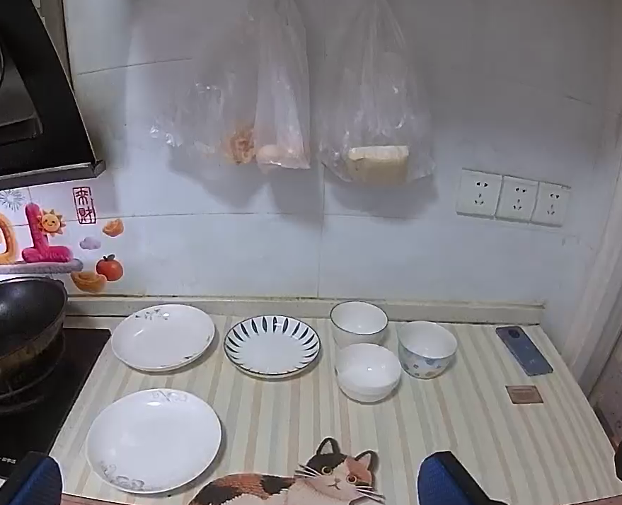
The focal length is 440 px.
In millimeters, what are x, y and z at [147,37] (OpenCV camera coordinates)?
(-262, -387, 652)

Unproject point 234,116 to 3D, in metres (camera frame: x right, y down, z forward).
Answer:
(-0.114, -0.219, 0.662)

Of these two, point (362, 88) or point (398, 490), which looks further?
point (362, 88)

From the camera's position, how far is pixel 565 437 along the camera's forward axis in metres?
0.637

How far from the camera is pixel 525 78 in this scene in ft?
2.325

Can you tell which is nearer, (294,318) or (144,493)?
(144,493)

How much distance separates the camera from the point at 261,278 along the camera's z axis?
88.9cm

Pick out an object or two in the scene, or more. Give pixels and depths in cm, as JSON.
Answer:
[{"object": "plain bowl", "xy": [369, 371], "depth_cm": 75.6}, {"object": "blue-striped plate", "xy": [272, 346], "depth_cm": 82.8}, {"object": "dotted bowl", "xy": [427, 348], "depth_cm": 80.6}, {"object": "white plate", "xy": [153, 440], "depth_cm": 59.7}, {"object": "phone", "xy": [524, 350], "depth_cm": 85.2}, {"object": "white bowl", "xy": [358, 323], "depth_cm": 85.4}]

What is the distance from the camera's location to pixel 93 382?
698 millimetres

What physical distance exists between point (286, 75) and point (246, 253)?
0.372m

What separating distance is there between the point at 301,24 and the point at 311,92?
0.121 m

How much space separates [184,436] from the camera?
61.3 centimetres

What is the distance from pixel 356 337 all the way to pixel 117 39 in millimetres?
690

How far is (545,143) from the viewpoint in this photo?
76.6 centimetres

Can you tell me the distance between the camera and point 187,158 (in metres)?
0.764

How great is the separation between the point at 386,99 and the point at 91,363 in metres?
0.716

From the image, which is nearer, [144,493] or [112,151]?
[144,493]

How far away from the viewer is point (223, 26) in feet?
2.153
